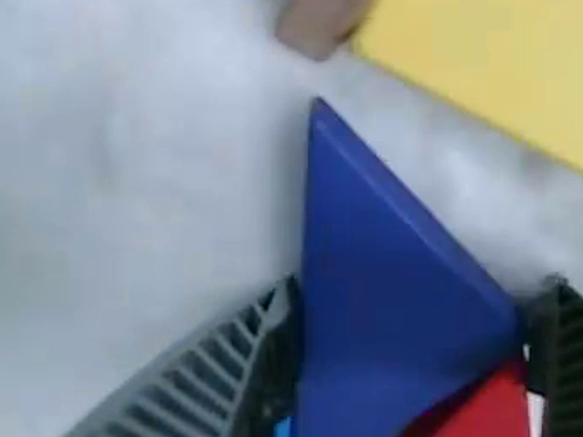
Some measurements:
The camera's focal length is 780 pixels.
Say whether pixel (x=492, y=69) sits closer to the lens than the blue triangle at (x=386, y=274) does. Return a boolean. True
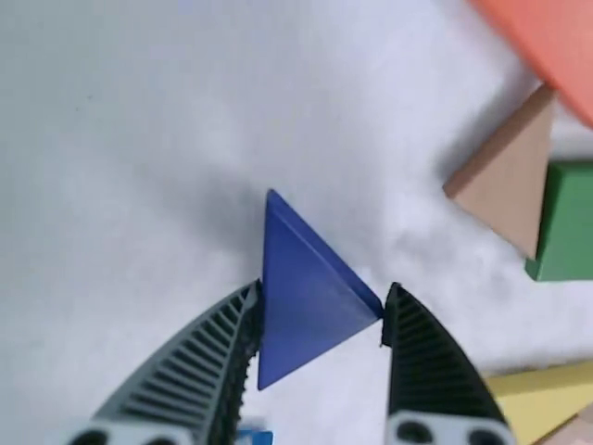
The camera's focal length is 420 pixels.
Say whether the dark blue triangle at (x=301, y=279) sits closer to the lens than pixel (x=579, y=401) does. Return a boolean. True
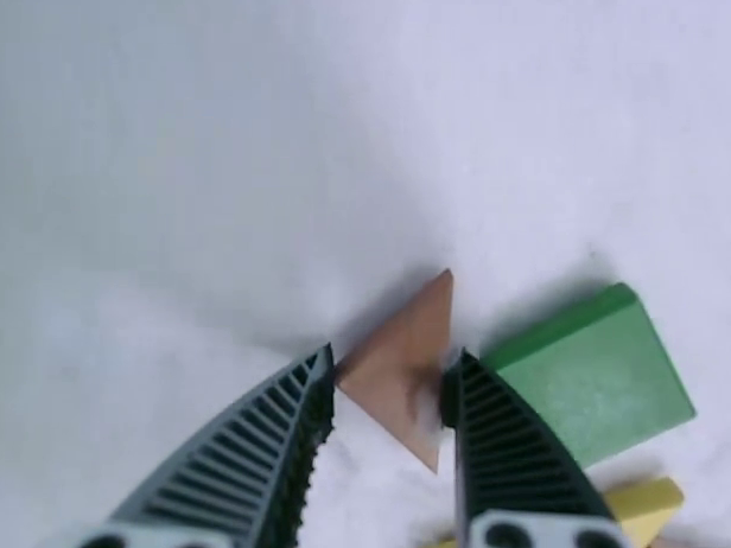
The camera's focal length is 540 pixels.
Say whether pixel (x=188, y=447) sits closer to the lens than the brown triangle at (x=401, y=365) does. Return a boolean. True
